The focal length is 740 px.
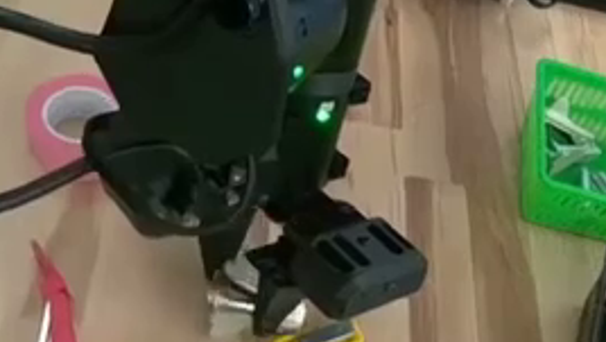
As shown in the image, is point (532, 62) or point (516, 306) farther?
point (532, 62)

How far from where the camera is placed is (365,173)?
494 millimetres

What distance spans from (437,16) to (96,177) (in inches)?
11.89

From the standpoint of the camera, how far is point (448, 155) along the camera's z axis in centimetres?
51.8

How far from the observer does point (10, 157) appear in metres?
0.452

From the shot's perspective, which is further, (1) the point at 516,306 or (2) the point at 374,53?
(2) the point at 374,53

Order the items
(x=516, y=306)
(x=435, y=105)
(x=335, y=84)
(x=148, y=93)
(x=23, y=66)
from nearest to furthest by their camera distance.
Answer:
(x=148, y=93)
(x=335, y=84)
(x=516, y=306)
(x=23, y=66)
(x=435, y=105)

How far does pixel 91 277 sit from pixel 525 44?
389 millimetres

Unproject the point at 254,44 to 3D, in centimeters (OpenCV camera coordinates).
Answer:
(-1.4, -4.0, 24.3)

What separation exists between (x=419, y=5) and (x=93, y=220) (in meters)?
0.317

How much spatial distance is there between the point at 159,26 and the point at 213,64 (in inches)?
0.85

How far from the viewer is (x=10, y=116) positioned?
1.541 ft

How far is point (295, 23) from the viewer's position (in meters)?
0.244

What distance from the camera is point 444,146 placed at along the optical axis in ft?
1.712

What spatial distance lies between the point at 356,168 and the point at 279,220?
14.2 cm

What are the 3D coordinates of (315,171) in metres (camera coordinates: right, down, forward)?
(0.007, 0.000, 0.351)

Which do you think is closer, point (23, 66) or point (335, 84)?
point (335, 84)

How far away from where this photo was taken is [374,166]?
499 mm

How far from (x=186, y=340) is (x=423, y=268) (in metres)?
0.146

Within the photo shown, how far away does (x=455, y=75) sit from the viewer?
56.6cm

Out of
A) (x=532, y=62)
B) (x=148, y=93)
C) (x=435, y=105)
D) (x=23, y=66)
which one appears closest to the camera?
(x=148, y=93)

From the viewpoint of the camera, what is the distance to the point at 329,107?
331mm

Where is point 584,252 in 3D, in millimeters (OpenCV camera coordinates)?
(195, 56, 488)
